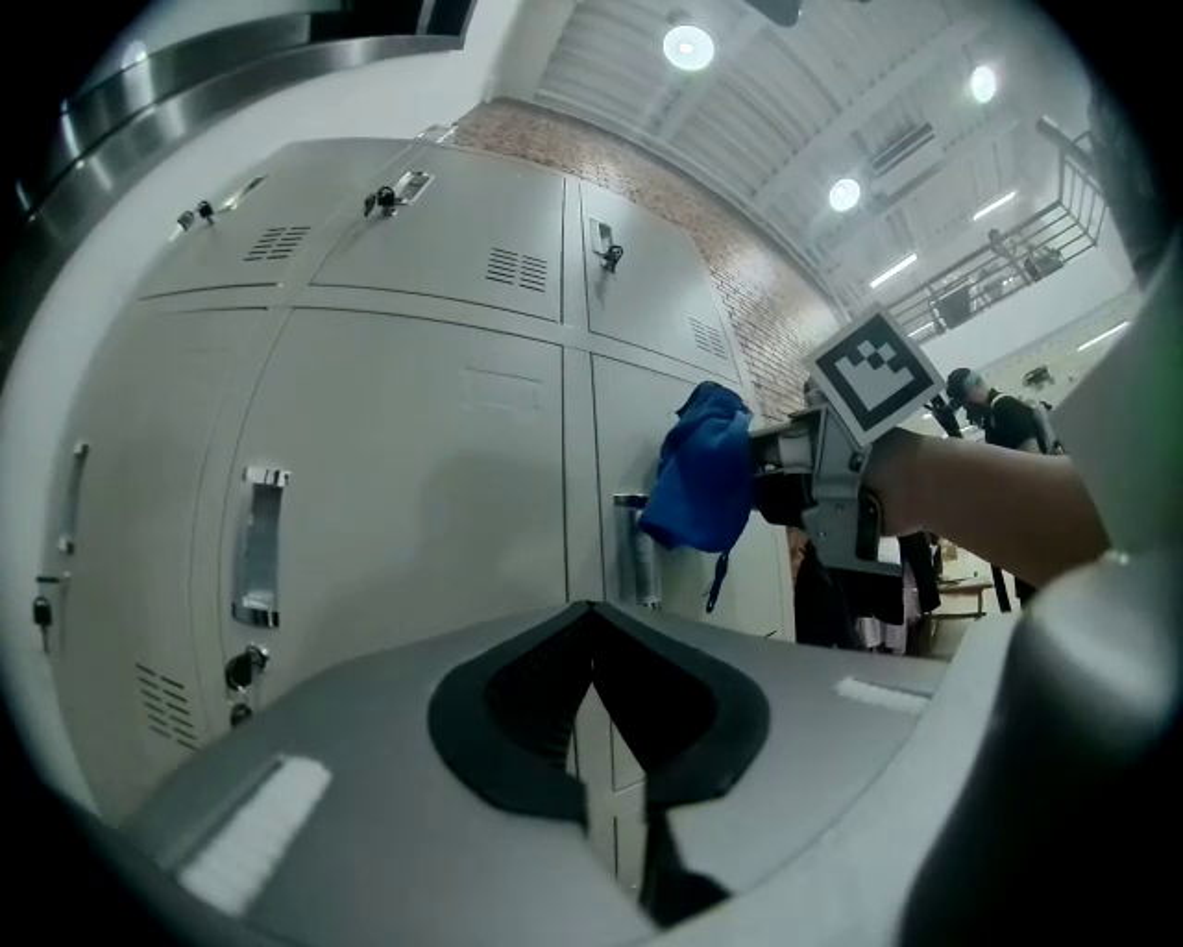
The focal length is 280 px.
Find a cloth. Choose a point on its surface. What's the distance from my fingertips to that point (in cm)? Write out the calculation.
Where the fingertips would meet: pixel (611, 598), depth ≈ 11.0 cm
Cloth: pixel (705, 478), depth ≈ 19.5 cm
Ahead = object depth − fingertip depth = 19.5 − 11.0 = 8.5 cm
Right of the fingertips ≈ 7.4 cm
Down from the fingertips ≈ -4.8 cm
Distance = √(ahead² + right² + down²) = √(8.5² + 7.4² + (-4.8)²) = 12.2 cm
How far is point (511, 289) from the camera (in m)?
0.259
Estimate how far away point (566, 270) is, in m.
0.304
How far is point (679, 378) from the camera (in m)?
0.330
